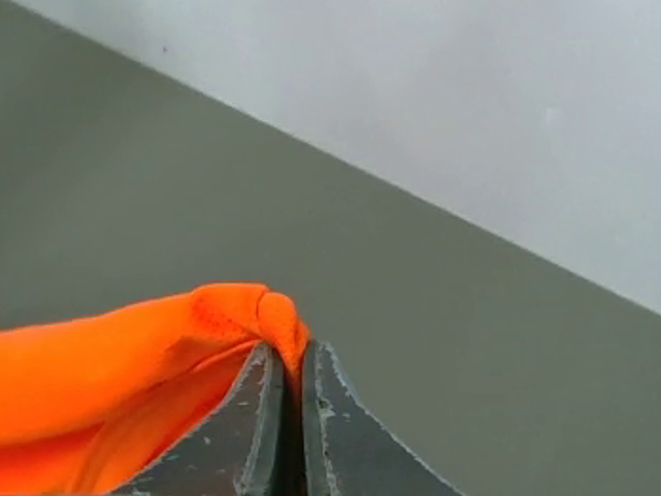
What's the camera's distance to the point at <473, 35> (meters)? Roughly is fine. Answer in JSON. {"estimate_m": 0.64}
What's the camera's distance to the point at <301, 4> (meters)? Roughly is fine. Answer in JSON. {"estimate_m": 0.71}
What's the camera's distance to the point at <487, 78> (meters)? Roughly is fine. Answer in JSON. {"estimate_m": 0.66}
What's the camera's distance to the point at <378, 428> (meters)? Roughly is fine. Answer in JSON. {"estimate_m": 0.10}
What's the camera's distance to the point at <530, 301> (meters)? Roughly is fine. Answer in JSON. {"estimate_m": 0.73}
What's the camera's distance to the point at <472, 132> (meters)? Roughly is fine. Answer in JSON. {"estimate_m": 0.71}
